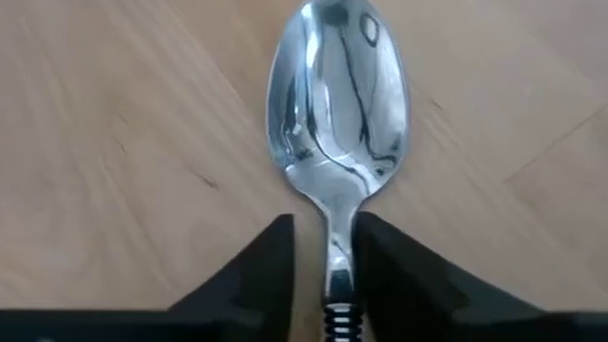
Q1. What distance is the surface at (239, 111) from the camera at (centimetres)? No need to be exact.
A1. 12

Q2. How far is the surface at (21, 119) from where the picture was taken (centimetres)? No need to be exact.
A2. 12

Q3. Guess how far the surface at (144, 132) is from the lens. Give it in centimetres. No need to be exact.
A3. 12

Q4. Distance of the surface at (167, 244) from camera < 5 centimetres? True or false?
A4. False.

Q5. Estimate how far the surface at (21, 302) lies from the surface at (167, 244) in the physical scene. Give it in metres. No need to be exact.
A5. 0.04

